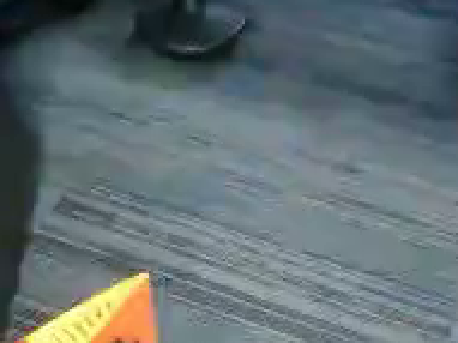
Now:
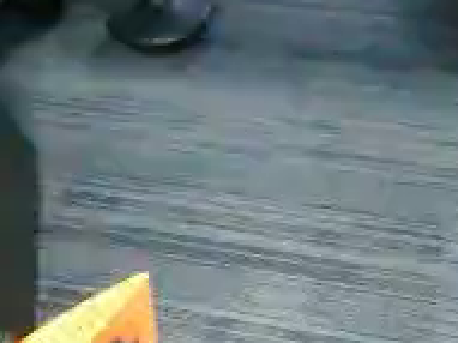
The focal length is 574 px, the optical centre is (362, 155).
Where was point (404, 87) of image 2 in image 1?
[434, 137]
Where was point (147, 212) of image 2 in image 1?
[142, 236]
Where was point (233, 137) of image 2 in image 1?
[246, 166]
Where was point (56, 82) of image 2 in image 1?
[72, 78]
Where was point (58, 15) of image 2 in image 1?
[88, 5]
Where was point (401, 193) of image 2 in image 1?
[415, 257]
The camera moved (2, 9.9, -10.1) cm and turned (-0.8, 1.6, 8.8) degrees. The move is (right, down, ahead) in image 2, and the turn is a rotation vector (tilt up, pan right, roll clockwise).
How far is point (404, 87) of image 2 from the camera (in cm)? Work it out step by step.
Same point in image 1: (434, 137)
Lens distortion: small
With the camera's turn undone = (434, 137) rotated by (0.8, -1.6, -8.8) degrees = (414, 120)
Parallax in y = 120 - 87 = 33 px
Pixels from centre = 120 - 155 = -35 px
Depth = (focal length * move down - pixels from centre * move ahead) / parallax = (574 * 9.9 - (-35) * (-10.1)) / 33 = (5682.6 - 353.5) / 33 = 5329.1 / 33 = 161.5 cm
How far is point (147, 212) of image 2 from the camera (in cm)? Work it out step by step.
Same point in image 1: (142, 236)
Lens distortion: small
With the camera's turn undone = (142, 236) rotated by (0.8, -1.6, -8.8) degrees = (139, 263)
Parallax in y = 263 - 212 = 51 px
Pixels from centre = 263 - 155 = 108 px
Depth = (focal length * move down - pixels from centre * move ahead) / parallax = (574 * 9.9 - 108 * (-10.1)) / 51 = (5682.6 - (-1090.8)) / 51 = 6773.4 / 51 = 132.8 cm
